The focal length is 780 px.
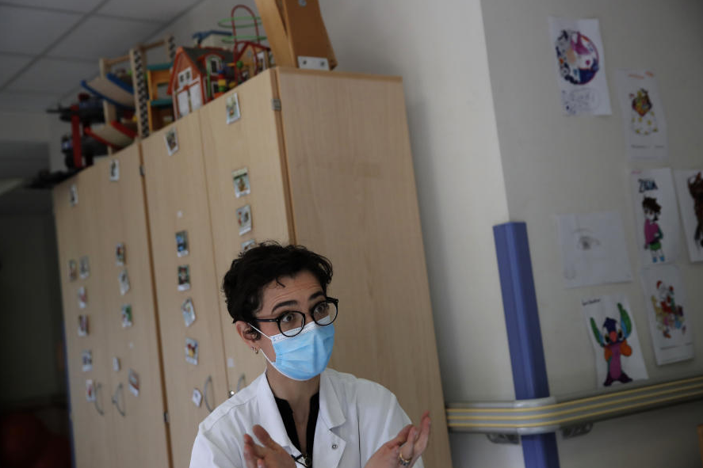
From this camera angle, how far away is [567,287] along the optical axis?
2.55 m

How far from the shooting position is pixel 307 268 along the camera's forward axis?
6.39 ft

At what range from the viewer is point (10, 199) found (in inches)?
295

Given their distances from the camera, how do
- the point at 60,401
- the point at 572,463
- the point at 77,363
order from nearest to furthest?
the point at 572,463
the point at 77,363
the point at 60,401

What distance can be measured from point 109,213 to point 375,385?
2060 mm

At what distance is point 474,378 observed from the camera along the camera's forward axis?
8.68 feet

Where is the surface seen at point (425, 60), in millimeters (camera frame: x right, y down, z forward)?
(263, -619, 2770)

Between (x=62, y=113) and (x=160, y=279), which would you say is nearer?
(x=160, y=279)

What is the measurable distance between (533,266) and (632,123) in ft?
2.36

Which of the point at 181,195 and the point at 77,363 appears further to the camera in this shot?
the point at 77,363

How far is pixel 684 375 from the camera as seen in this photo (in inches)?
106

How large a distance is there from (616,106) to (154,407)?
7.28 feet

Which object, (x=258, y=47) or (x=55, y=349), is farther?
(x=55, y=349)

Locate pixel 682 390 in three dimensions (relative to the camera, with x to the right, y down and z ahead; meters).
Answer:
(1.12, 0.53, 2.62)

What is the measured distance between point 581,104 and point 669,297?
29.6 inches

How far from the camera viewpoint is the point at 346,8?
3.16 m

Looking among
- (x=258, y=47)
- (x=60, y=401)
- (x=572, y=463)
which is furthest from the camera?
(x=60, y=401)

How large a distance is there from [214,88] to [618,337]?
172 centimetres

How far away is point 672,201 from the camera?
2845mm

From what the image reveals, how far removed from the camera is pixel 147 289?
3341mm

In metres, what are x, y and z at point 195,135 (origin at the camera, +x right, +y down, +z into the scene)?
(-0.59, -0.38, 2.95)

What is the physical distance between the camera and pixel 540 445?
7.80ft

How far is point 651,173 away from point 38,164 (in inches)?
199
